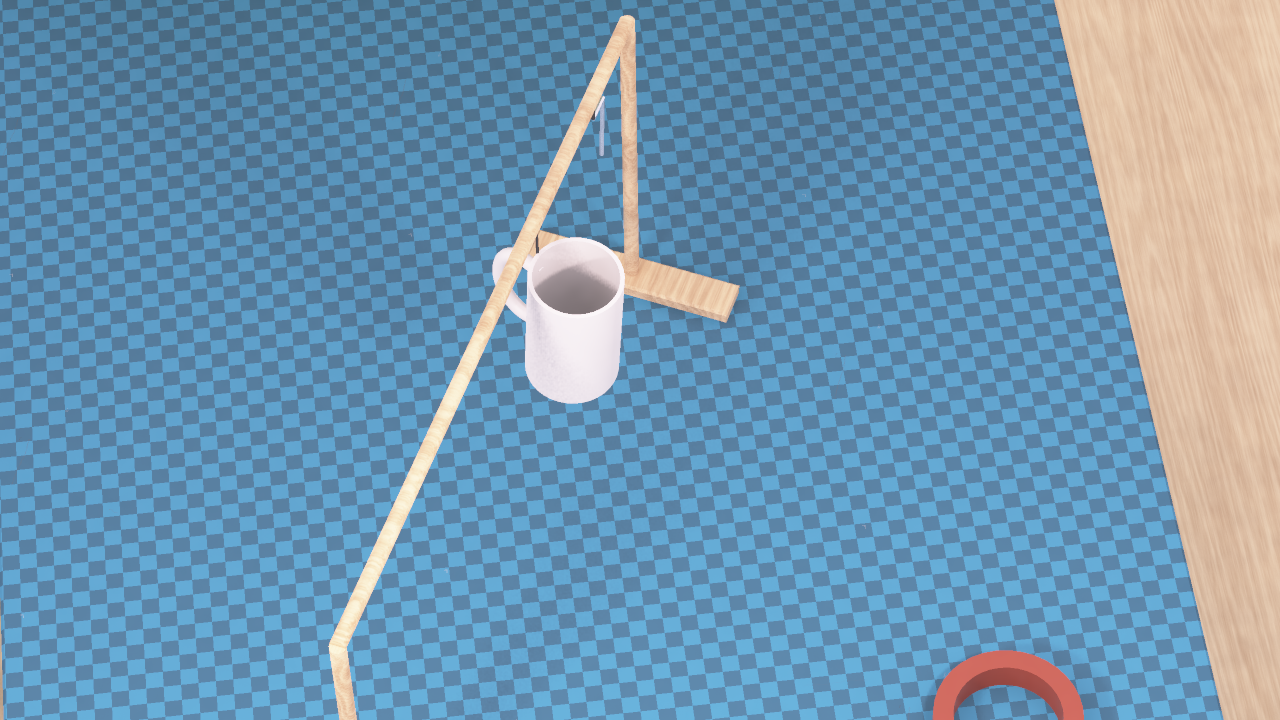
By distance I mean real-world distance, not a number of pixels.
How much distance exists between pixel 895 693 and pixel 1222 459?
1.03m

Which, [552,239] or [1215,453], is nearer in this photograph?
[552,239]

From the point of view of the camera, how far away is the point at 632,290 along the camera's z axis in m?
2.88

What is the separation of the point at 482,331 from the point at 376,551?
0.587 feet

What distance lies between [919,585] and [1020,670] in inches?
4.27

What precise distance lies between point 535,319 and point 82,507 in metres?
0.41

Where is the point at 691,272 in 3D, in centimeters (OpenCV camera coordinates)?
(3.9, -6.6, 289.1)

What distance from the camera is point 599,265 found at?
8.558 ft

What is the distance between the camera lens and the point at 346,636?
2368 mm

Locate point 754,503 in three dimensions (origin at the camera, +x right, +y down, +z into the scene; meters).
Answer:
(0.083, 0.104, 2.785)

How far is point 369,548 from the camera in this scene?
2766 millimetres

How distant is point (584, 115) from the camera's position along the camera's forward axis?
8.526 ft

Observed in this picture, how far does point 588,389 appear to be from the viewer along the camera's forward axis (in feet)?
8.65

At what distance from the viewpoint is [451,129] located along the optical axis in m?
2.98

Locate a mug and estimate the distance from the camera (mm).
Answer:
(570, 317), 2559 mm

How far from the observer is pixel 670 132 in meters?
2.98

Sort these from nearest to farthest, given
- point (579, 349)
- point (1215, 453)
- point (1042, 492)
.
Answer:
1. point (579, 349)
2. point (1042, 492)
3. point (1215, 453)

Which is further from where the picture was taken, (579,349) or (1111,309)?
(1111,309)
